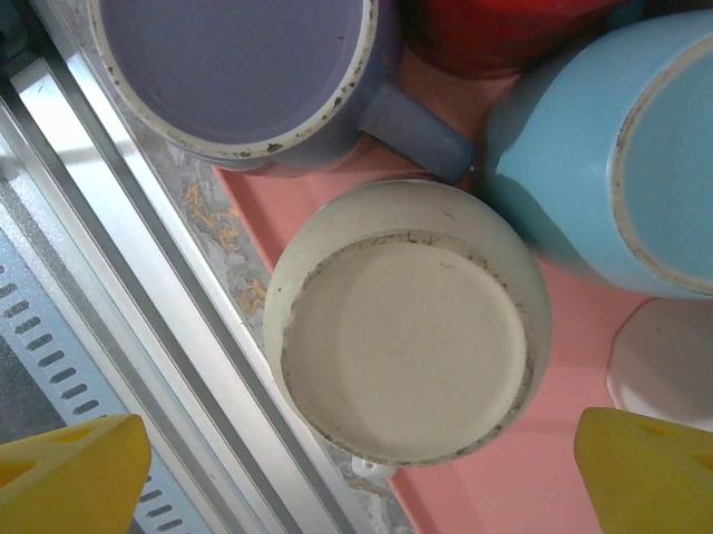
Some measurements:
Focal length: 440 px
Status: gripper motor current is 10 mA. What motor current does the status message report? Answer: The reported gripper motor current is 10 mA.
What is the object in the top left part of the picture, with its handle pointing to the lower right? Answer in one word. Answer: Mug
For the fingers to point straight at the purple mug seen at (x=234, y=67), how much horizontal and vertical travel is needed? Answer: Roughly 3.2 cm left and 7.1 cm up.
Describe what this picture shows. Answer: Several upside-down cups and mugs in different colours sit on a pink tray beside a metal track, with yellow gripper fingers at the bottom corners.
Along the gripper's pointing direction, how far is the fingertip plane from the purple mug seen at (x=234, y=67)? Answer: About 5.2 cm.
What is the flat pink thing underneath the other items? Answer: A pink tray
